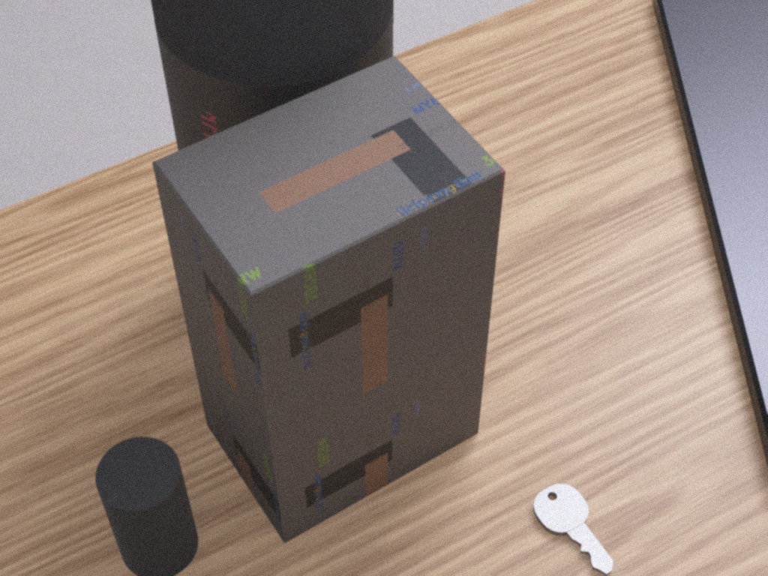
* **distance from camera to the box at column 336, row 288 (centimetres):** 40
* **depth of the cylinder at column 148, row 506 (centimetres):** 46
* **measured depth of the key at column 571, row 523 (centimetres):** 51
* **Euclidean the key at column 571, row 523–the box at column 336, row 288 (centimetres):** 17
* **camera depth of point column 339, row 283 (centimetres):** 40
